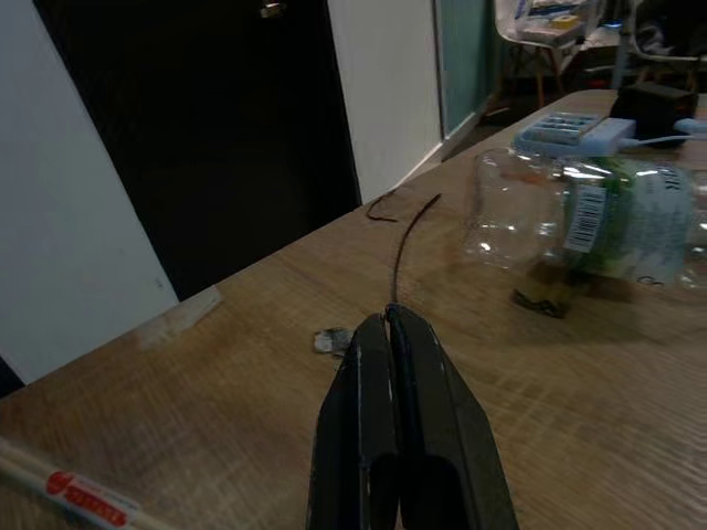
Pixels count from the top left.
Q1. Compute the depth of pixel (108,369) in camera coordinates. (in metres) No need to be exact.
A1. 0.24 metres

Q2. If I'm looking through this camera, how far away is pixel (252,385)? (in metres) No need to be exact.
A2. 0.22 metres

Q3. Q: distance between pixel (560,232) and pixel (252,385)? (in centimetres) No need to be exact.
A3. 17 centimetres

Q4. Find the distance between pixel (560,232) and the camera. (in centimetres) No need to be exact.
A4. 22 centimetres

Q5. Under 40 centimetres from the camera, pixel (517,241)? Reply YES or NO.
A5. YES

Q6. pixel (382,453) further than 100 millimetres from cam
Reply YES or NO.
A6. NO

